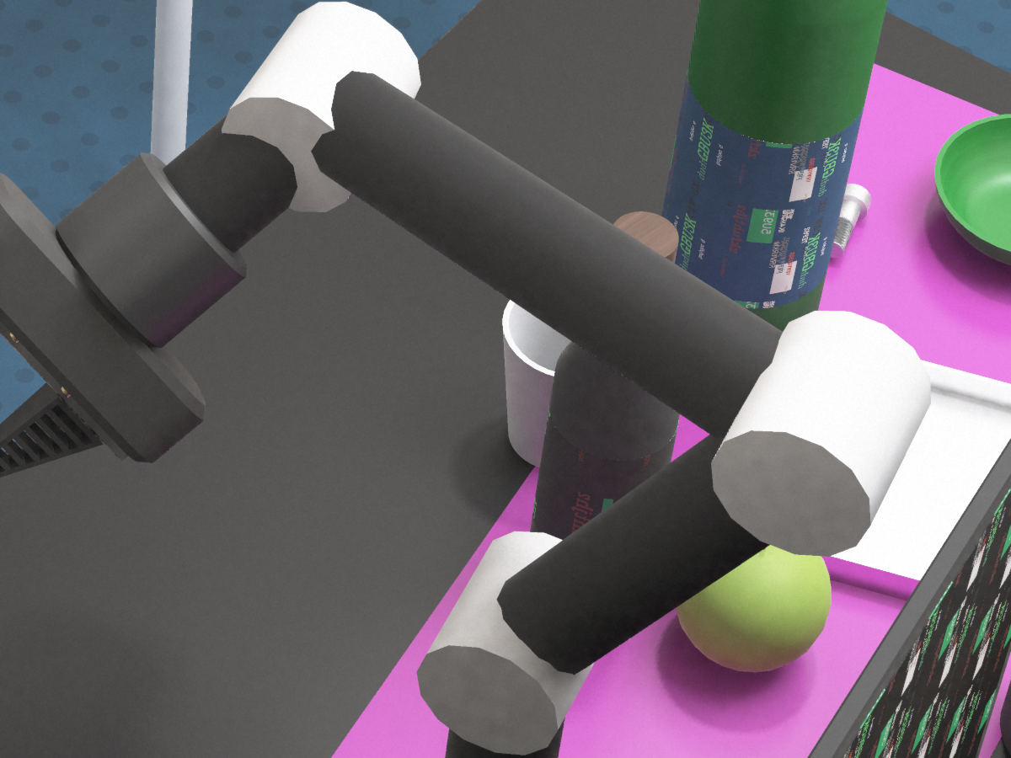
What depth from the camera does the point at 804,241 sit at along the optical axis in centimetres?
193.6

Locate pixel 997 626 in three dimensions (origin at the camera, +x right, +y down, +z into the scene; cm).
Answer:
(18.9, 9.5, 150.2)

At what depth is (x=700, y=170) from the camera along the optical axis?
1.914 meters

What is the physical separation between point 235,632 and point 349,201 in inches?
11.64

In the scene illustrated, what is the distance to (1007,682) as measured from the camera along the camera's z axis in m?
1.867

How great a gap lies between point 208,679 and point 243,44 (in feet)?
5.590

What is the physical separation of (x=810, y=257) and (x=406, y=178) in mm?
390

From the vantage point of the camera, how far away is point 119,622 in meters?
1.841

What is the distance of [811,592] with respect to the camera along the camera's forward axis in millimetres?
1819

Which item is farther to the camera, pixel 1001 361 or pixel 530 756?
pixel 1001 361

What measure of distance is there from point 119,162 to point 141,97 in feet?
0.276

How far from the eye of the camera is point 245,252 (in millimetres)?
2012

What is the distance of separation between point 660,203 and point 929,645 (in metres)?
0.731

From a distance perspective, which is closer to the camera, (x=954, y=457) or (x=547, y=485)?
(x=547, y=485)

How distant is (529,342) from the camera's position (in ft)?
6.319

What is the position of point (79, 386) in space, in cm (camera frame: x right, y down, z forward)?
(-18.3, 0.3, 168.2)

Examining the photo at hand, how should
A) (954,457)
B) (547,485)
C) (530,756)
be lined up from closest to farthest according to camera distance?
(530,756) < (547,485) < (954,457)

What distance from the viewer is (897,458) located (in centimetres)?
145.0

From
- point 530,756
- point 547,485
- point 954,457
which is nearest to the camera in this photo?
point 530,756

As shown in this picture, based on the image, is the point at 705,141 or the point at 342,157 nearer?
the point at 342,157

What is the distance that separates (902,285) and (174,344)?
1.254ft

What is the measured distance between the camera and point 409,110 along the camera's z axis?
5.366 feet

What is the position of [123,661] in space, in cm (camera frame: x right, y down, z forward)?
(-17.8, 13.2, 182.6)
